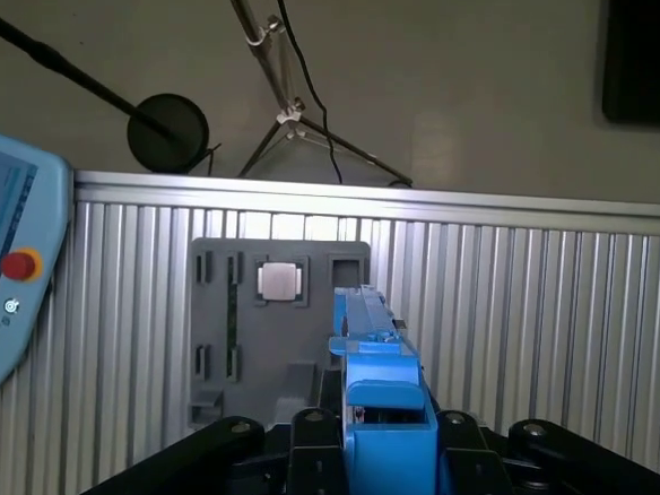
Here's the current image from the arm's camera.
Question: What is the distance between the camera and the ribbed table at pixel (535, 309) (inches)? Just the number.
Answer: 20.5

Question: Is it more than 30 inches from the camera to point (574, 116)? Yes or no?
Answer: Yes.

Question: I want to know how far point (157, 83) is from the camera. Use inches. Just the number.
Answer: 52.2

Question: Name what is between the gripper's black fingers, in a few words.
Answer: A bright blue part.

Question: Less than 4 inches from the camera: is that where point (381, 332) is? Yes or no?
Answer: No.

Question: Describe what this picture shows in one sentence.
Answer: A gripper with black parts and a blue piece between them is above a ribbed metal table holding a grey fixture plate, with a light blue control device with a red button at the left and a tripod stand on the floor beyond.

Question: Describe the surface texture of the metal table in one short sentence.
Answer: It has parallel ridges and grooves running along it.

